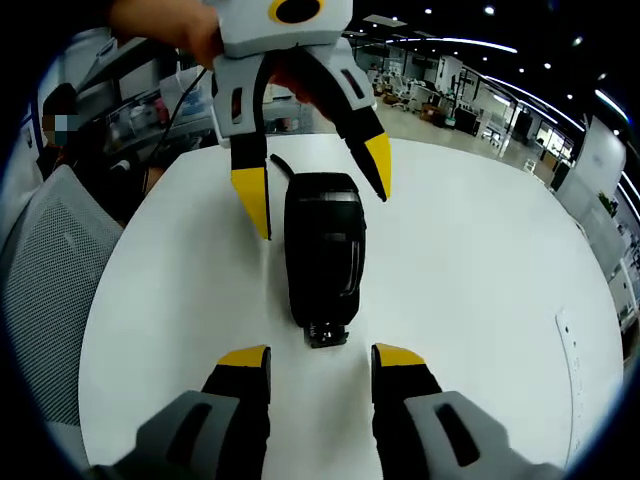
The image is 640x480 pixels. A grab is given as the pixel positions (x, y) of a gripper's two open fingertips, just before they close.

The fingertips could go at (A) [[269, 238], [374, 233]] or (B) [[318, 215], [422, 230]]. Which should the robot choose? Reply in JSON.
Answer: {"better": "A", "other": "finger_hits_object"}

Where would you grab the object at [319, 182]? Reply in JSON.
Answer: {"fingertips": [[271, 266], [372, 221]]}

